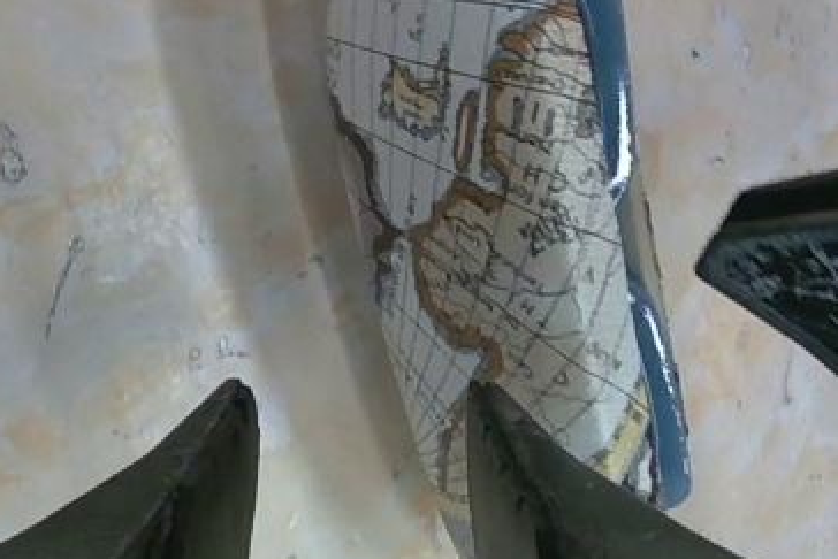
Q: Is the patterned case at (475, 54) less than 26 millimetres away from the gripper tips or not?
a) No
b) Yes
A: a
